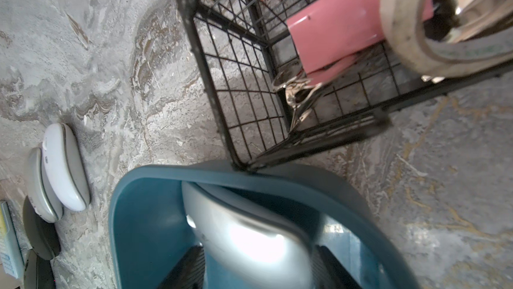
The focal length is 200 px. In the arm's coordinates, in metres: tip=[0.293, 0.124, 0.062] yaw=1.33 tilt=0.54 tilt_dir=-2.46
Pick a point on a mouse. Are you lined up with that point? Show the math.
Mouse: at (248, 229)
Where the gripper would land: (263, 253)
Error right in the picture ≈ -0.007 m
Error up in the picture ≈ 0.011 m
Picture right, in the arm's axes = (cos(yaw), sin(yaw)) = (cos(1.33), sin(1.33)) = (0.238, 0.971)
Picture up, in the arm's axes = (-sin(yaw), cos(yaw)) = (-0.971, 0.238)
Move = error right * picture right + error up * picture up = -0.007 * (0.238, 0.971) + 0.011 * (-0.971, 0.238) = (-0.012, -0.004) m
New position = tip + move = (0.293, 0.124) + (-0.012, -0.004) = (0.281, 0.120) m
Length of the move = sqrt((-0.012)^2 + (-0.004)^2) = 0.013 m
Lined up (within 0.02 m)? 0.013 < 0.02, so yes
